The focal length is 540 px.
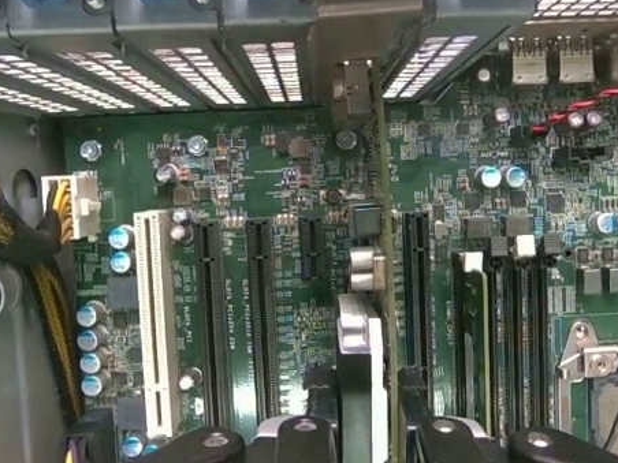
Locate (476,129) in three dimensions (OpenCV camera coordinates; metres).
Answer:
(0.067, -0.041, 0.210)

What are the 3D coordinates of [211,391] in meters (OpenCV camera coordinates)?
(-0.039, 0.063, 0.218)

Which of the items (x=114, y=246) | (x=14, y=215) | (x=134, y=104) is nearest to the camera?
(x=14, y=215)

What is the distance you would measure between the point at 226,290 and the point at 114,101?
82mm

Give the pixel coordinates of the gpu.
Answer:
[361,353]

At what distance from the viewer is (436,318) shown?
216 mm

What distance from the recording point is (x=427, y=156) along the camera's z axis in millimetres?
211

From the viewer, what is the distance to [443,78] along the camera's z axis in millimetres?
167

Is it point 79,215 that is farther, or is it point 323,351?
point 323,351

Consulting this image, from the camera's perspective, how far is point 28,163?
0.199 meters

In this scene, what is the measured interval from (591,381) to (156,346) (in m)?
0.175

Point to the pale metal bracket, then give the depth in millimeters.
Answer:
(353, 25), 109 millimeters

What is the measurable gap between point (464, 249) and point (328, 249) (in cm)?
5.4

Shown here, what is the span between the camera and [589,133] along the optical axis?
208mm

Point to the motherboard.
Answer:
(254, 148)

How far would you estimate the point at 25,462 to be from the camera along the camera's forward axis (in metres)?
0.193

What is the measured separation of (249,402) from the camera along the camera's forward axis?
22.0 centimetres

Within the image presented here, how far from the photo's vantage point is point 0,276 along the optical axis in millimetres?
172

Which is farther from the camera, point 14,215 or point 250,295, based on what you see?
point 250,295

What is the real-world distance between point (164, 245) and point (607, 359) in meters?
0.180
